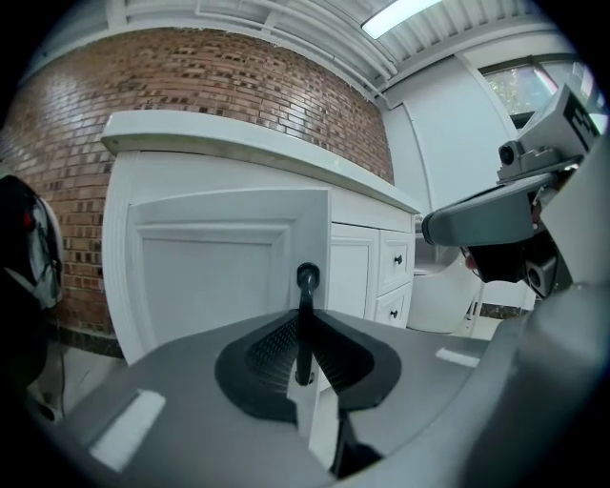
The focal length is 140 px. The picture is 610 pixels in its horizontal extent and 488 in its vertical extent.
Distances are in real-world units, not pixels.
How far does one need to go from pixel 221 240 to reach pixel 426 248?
156.9 cm

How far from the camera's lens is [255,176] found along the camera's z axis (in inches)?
9.24

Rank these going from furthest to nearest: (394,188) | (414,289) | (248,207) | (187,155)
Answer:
(414,289) → (394,188) → (187,155) → (248,207)

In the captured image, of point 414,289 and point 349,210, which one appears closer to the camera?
point 349,210

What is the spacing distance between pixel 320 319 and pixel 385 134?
227.8cm

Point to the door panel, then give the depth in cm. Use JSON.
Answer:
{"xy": [213, 277], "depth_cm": 13.7}

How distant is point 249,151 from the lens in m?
0.200

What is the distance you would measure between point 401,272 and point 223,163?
674 mm

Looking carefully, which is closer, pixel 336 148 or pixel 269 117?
pixel 269 117

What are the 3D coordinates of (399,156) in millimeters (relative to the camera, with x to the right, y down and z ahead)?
(1140, -1041, 1412)

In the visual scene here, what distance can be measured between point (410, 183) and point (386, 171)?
0.307m

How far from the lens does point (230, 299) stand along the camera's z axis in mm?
138

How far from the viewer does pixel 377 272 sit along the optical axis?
0.421m

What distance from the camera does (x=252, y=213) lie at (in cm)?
13.3

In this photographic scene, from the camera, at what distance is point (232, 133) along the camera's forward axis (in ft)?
0.563

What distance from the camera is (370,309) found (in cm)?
40.7

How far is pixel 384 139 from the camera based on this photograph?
1457 mm

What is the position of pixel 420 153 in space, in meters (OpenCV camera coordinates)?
(1.275, -0.983, 1.192)

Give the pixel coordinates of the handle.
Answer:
(307,285)
